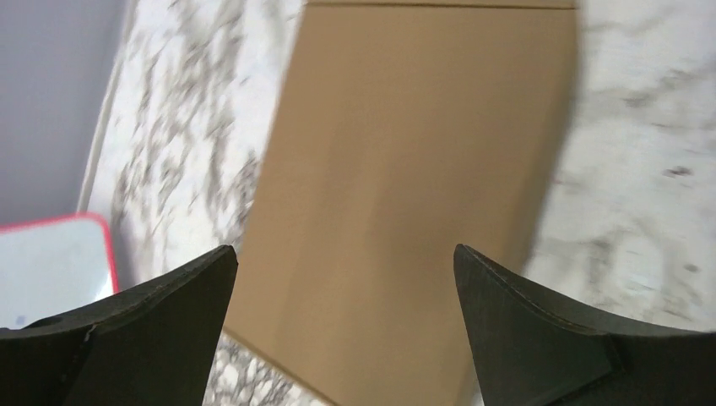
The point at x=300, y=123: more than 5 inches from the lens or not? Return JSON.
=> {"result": true}
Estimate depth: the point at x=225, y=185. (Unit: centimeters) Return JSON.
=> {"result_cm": 38.0}
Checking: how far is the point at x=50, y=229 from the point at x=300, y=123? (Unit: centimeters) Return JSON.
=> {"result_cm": 36.6}
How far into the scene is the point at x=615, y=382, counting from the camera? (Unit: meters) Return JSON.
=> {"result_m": 0.058}
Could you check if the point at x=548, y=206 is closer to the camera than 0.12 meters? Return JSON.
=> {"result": false}
